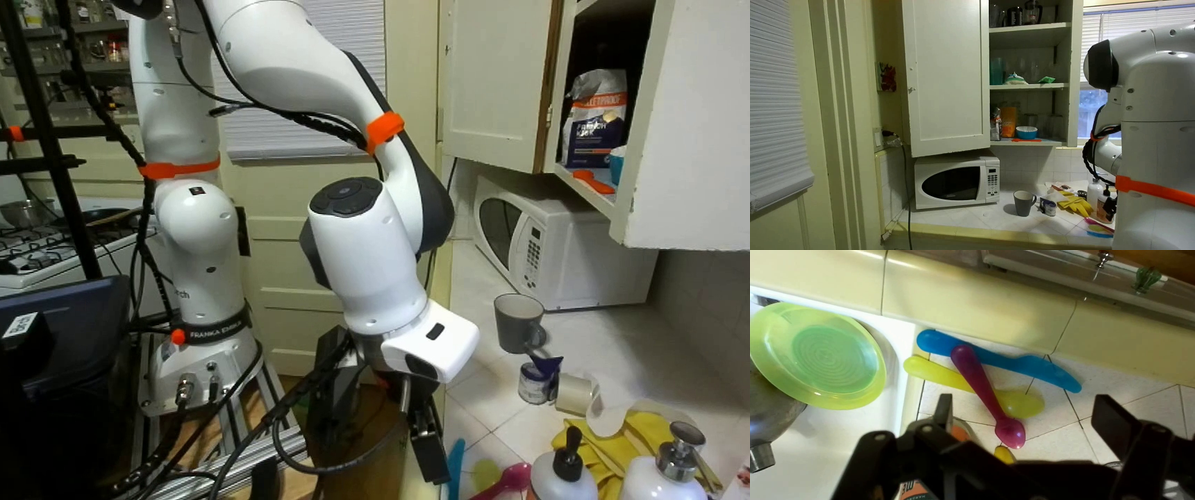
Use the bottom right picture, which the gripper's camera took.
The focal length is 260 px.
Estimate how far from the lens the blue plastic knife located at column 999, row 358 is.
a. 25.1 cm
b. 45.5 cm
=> a
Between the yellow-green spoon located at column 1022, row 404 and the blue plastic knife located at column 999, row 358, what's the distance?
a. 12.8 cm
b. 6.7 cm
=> b
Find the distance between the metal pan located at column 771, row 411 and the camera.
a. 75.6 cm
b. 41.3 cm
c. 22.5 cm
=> b
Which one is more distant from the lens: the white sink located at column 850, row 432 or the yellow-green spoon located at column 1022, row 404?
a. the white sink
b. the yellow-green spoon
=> a
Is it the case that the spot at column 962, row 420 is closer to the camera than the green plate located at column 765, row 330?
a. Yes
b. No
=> a
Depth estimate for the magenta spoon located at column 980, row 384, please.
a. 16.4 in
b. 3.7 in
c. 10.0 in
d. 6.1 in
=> c
